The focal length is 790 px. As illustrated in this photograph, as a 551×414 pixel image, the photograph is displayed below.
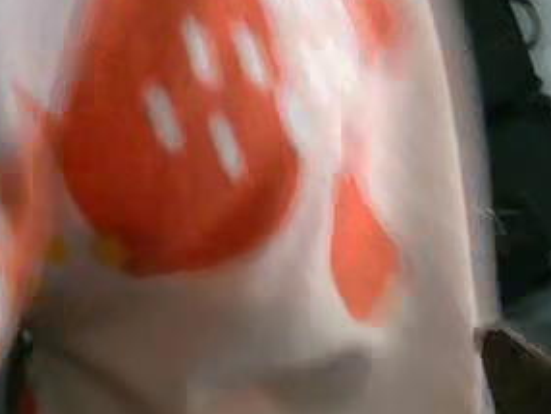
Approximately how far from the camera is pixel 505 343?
108mm

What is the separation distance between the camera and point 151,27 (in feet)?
0.275

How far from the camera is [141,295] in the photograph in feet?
0.318

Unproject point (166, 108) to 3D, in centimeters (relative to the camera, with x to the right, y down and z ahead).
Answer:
(-1.2, -1.1, 8.8)

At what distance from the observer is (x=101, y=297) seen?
9.5 centimetres

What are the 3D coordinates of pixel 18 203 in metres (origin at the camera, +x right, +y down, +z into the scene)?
(-0.023, 0.000, 0.067)

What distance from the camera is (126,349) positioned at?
99 mm

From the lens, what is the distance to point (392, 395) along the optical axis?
118mm

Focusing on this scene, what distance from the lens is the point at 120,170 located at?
8.7 centimetres

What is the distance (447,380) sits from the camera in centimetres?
12.4

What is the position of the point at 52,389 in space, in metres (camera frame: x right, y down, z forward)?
(-0.029, 0.024, 0.099)

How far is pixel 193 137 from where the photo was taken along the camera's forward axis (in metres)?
0.091
